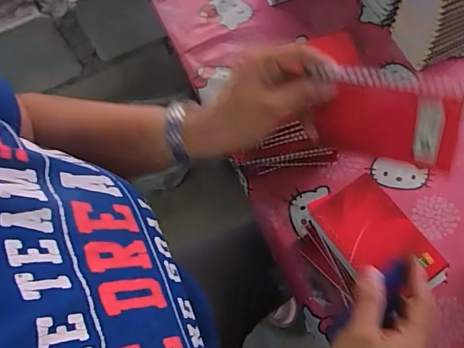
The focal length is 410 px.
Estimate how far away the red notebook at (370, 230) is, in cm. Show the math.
Endpoints: (349, 183), (437, 285)
True size ≈ 14.0 cm
Size in the image = sqrt((437 - 349)^2 + (285 - 183)^2) = 135 px
Depth = focal length * true size / size in the image = 410 * 14.0 / 135 = 42.5 cm
